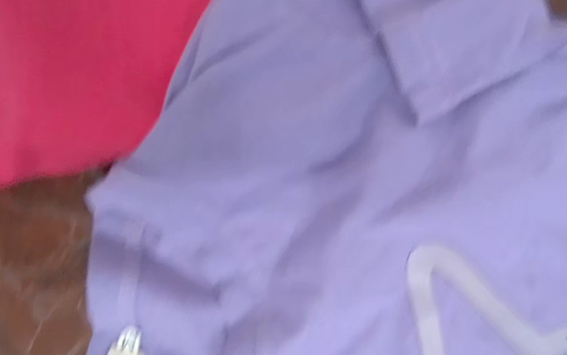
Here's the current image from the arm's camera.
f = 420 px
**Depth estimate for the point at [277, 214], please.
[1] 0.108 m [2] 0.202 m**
[2]

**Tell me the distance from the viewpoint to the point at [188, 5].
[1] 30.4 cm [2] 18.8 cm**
[2]

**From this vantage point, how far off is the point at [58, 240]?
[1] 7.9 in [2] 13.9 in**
[1]

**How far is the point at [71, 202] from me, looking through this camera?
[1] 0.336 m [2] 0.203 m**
[2]

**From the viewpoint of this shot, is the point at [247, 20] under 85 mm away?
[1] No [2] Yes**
[1]

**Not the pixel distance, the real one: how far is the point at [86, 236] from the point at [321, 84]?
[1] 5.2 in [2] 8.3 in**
[1]

